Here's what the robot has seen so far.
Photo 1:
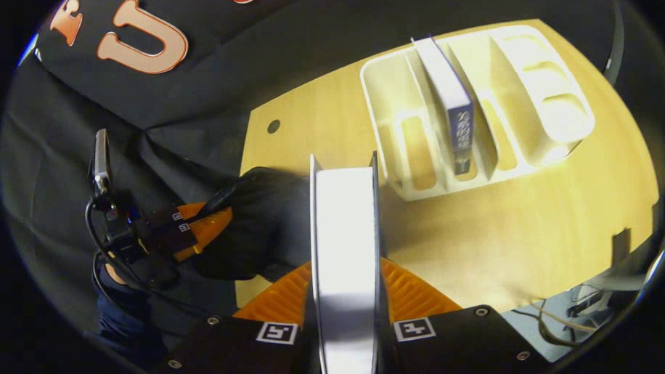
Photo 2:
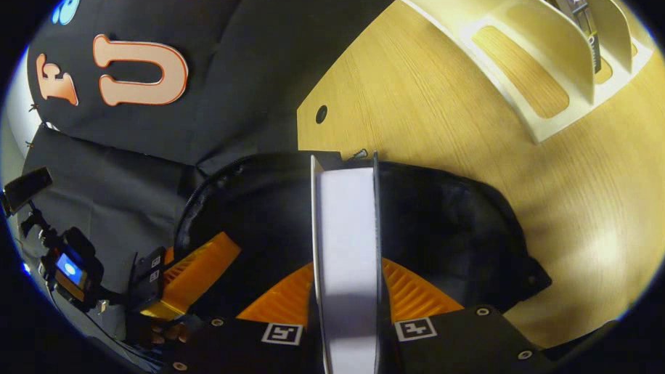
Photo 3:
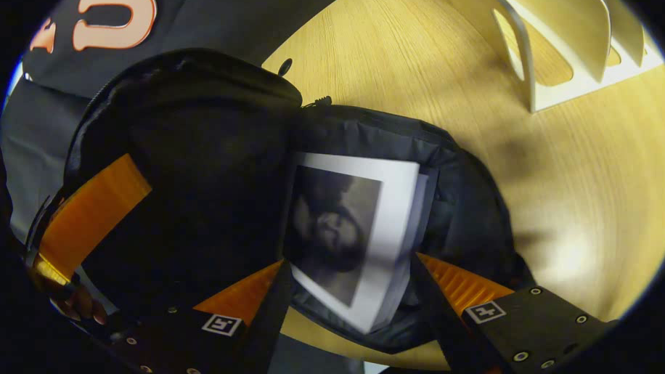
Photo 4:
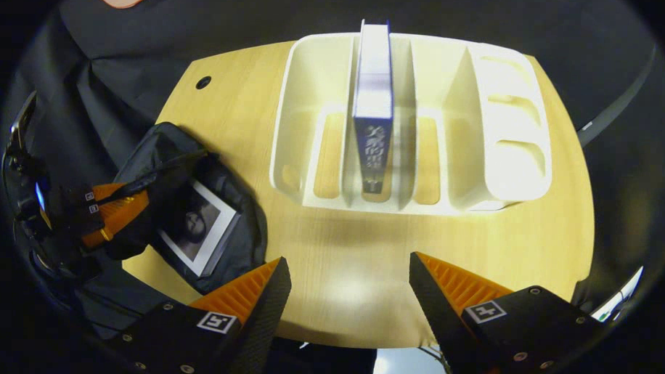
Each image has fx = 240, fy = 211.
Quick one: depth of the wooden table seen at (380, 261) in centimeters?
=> about 33.9 cm
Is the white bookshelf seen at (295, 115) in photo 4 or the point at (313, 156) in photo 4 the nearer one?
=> the white bookshelf seen at (295, 115) in photo 4
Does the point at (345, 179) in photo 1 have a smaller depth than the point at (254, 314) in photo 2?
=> no
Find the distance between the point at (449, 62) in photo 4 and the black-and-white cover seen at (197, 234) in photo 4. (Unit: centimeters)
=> about 52.3 cm
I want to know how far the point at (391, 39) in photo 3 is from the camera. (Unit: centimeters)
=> about 26.6 cm
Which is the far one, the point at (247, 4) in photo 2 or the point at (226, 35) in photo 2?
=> the point at (226, 35) in photo 2
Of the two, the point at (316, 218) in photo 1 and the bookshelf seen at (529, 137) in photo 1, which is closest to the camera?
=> the point at (316, 218) in photo 1
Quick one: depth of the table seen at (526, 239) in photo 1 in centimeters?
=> about 30.5 cm
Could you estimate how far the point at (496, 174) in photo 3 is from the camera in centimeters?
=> about 17.2 cm
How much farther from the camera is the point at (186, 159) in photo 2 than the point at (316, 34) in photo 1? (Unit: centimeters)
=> 44.7 cm
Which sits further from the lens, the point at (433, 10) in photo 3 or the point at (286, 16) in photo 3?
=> the point at (286, 16) in photo 3
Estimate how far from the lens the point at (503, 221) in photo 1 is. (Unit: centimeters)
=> about 33.9 cm
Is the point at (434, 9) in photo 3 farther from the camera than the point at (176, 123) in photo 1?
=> no
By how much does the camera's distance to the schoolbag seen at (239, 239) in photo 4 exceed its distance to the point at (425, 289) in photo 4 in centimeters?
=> about 24.8 cm
